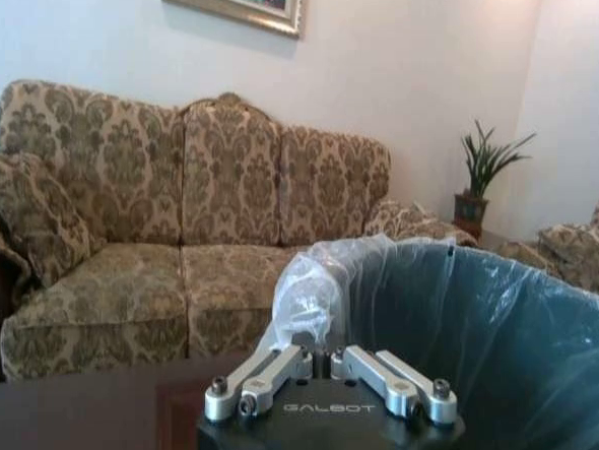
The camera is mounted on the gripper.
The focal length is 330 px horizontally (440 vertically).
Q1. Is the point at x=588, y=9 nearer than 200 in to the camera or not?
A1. Yes

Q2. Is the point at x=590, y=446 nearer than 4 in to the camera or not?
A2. No

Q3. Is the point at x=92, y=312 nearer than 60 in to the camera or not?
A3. Yes

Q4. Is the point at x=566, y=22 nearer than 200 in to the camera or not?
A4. Yes

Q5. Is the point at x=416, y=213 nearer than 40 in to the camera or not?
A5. No

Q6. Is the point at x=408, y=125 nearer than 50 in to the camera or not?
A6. No

